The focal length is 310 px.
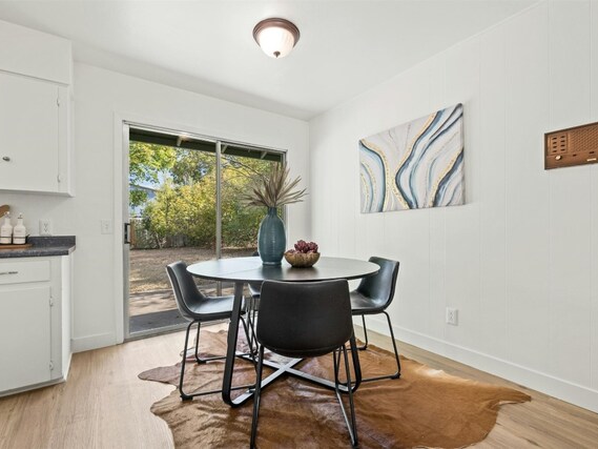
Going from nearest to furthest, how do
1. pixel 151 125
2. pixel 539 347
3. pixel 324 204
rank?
1. pixel 539 347
2. pixel 151 125
3. pixel 324 204

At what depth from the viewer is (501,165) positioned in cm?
222

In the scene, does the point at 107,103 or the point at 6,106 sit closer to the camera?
the point at 6,106

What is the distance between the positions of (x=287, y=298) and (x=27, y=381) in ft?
6.10

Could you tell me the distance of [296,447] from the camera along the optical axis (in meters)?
1.47

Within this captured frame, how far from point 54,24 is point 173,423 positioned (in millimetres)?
2719

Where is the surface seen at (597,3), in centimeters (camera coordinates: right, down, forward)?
(167, -124, 179)

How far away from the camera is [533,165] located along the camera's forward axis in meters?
2.07

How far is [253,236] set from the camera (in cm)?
387

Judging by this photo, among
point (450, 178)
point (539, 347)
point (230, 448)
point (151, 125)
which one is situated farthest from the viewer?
point (151, 125)

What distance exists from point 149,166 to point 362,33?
2335 millimetres

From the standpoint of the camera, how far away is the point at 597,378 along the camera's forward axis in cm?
180

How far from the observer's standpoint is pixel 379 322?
314 centimetres

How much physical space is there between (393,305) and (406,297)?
0.57ft

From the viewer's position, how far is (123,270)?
2892 millimetres

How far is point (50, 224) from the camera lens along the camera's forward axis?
2519 mm

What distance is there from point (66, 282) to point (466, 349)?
307cm

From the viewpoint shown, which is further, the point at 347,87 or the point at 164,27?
the point at 347,87

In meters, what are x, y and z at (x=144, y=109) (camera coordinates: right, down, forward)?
(-1.48, -1.10, 3.00)

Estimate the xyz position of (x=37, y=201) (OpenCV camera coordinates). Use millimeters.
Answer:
(-2086, -185, 2473)

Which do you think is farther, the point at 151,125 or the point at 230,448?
the point at 151,125

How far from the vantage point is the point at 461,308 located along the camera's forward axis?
247cm

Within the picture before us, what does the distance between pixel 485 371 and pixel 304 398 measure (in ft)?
4.51
